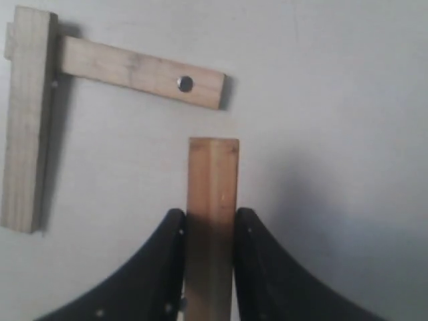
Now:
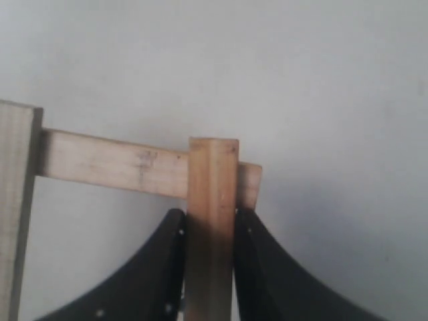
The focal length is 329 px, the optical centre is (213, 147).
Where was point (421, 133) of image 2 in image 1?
out of view
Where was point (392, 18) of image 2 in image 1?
out of view
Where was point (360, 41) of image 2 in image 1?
out of view
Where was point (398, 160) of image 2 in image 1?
out of view
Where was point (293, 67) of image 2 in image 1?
out of view
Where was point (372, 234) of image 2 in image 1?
out of view
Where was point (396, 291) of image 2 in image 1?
out of view
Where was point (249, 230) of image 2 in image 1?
on the gripper
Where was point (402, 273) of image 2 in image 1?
out of view
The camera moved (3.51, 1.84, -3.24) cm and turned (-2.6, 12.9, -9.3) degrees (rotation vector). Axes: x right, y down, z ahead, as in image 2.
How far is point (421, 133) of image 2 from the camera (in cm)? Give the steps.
Match in image 1: out of view, so can't triangulate
Depth: about 23.0 cm
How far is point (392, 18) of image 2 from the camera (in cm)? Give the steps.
Match in image 1: out of view, so can't triangulate
Depth: about 21.9 cm
